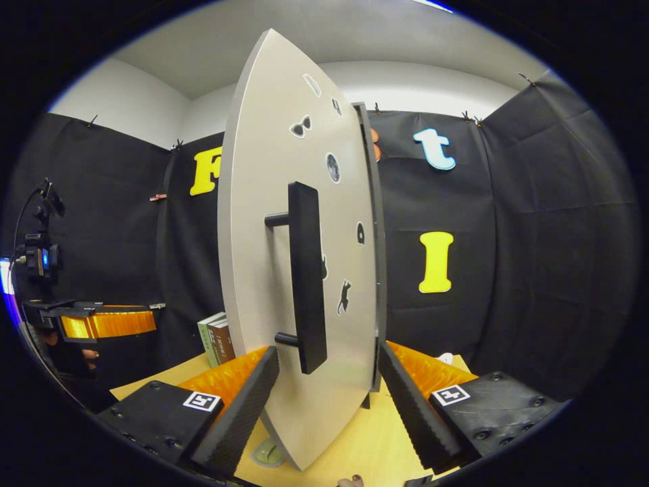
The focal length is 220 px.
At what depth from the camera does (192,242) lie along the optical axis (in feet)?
3.414

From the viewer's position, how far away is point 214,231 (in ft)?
3.348

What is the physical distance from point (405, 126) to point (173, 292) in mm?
1652

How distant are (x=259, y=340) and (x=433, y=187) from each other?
966 millimetres

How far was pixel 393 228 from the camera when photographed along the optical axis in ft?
2.908

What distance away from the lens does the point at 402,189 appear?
883 mm

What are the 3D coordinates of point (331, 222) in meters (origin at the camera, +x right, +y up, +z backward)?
(0.009, 0.029, -0.264)

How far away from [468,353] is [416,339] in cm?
34.8

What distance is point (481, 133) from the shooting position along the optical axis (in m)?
0.792

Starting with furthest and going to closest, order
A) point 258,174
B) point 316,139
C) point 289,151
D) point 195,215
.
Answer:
point 195,215 > point 316,139 > point 289,151 > point 258,174

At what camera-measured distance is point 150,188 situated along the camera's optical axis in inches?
39.12

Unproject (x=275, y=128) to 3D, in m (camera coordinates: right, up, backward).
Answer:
(-0.047, 0.127, -0.179)

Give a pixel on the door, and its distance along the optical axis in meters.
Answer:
(266,236), 0.162 meters

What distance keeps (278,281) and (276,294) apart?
13 mm

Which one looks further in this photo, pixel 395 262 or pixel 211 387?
pixel 395 262

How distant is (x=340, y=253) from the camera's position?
0.279 m

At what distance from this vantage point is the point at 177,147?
1.110m

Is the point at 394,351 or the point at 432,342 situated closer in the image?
the point at 394,351
